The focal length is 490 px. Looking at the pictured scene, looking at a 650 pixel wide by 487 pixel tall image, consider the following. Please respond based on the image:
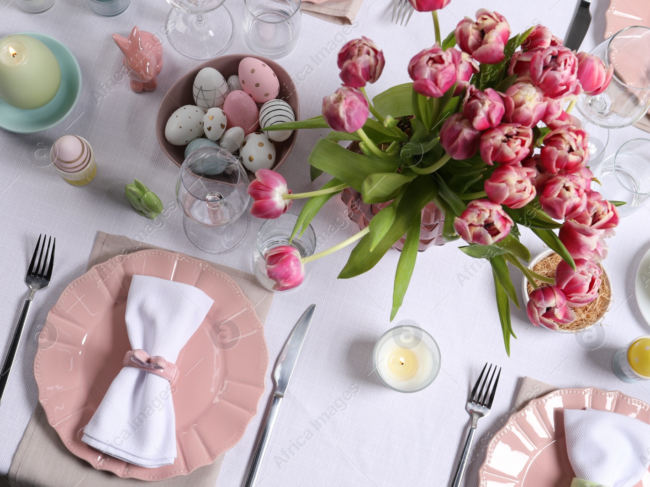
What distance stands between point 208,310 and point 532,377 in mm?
546

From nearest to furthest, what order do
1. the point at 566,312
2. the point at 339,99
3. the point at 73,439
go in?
the point at 339,99 < the point at 566,312 < the point at 73,439

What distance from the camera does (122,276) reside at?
0.78 meters

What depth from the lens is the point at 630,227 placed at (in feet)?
2.89

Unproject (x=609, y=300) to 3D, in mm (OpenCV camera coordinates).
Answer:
(456, 91, 801)

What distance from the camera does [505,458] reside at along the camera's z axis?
2.58 ft

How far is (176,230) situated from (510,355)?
0.60 m

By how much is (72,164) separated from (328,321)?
469 millimetres

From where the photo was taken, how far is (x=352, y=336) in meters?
0.82

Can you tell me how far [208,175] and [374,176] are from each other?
0.31m

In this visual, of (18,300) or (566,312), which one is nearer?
(566,312)

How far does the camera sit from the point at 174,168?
84 centimetres

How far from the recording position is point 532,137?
0.47m

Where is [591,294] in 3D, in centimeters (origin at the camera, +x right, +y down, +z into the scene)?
(28, 5, 52)

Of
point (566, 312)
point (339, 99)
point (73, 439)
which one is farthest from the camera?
point (73, 439)

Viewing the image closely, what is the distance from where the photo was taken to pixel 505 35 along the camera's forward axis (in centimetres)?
45

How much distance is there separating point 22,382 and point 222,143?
18.9 inches

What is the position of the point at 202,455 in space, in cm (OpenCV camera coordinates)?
(-18, 32, 74)

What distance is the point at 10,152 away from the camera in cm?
82

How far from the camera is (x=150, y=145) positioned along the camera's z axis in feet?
2.74

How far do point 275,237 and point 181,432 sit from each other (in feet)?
1.08

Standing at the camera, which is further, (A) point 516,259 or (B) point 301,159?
(B) point 301,159

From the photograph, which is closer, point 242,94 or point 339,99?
point 339,99
